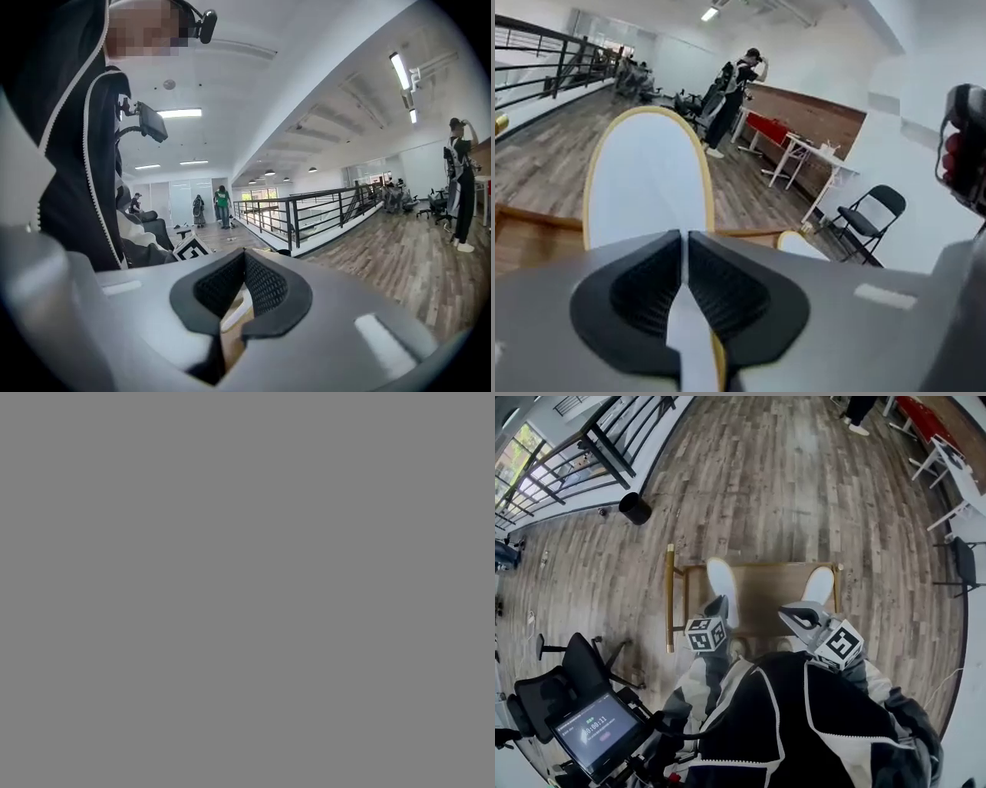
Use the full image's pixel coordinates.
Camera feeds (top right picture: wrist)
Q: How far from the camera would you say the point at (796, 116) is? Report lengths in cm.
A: 324.0 centimetres.
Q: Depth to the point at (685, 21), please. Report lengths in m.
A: 3.888 metres.
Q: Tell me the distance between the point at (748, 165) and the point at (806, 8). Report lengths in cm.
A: 315.6 centimetres.
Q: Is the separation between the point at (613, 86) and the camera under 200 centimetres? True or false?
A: False.
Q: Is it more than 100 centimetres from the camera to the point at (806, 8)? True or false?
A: True.
